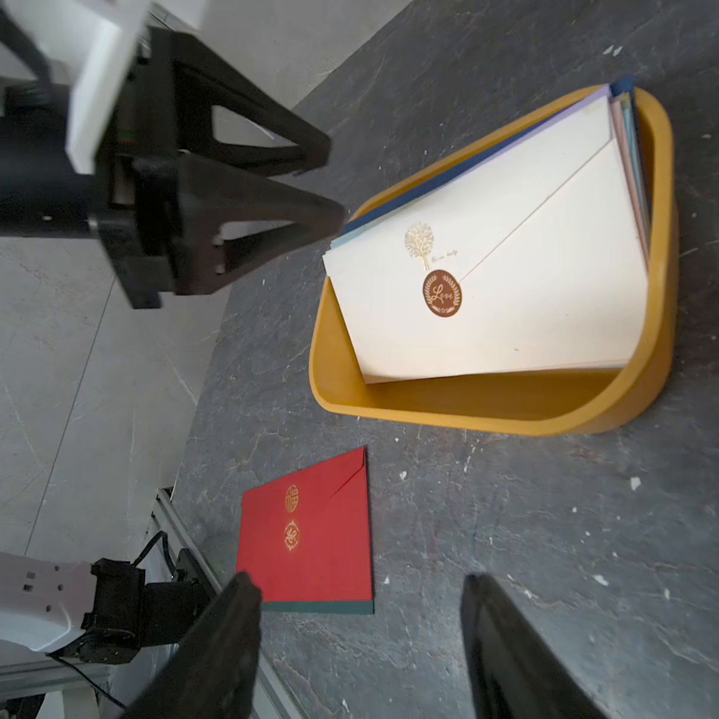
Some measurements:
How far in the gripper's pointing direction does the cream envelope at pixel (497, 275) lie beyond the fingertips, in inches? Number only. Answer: 6.2
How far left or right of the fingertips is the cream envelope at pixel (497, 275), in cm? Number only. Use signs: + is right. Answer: 7.1
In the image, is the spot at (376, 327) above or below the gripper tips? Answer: above
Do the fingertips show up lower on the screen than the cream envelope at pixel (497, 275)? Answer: yes
